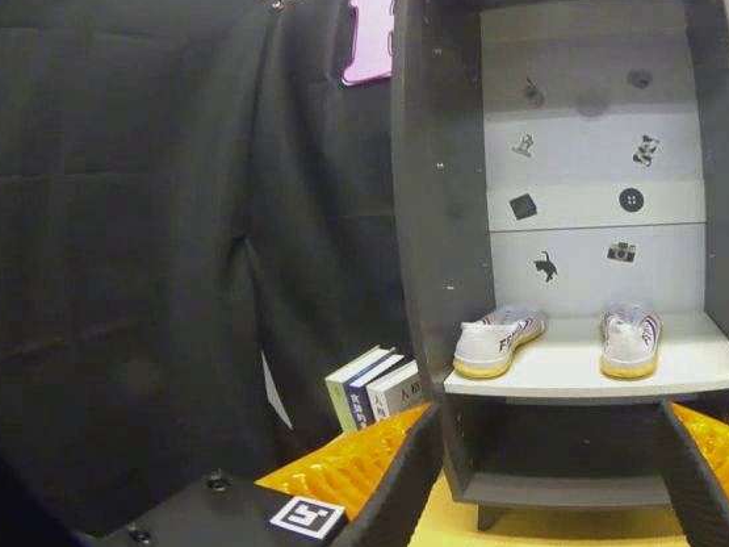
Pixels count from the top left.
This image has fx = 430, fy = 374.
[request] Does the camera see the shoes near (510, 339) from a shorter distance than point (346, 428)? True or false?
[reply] True.
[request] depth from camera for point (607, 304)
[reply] 0.610 m.
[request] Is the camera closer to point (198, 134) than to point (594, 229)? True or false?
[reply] False.
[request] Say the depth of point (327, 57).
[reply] 0.874 m.
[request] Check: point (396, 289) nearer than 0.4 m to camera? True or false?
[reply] False.
